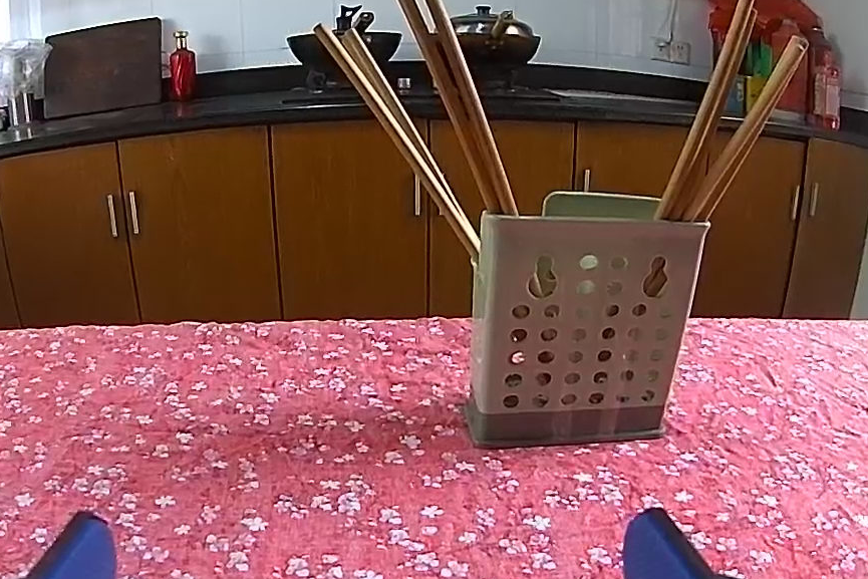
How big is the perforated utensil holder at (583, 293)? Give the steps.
Real span ≈ 15.7 cm
Edge pixels: (578, 443), (595, 193)
Span in pixels = √((595 - 578)² + (443 - 193)²) = 251 px
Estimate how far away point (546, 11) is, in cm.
180.3
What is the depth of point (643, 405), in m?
0.365
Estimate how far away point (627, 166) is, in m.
1.479
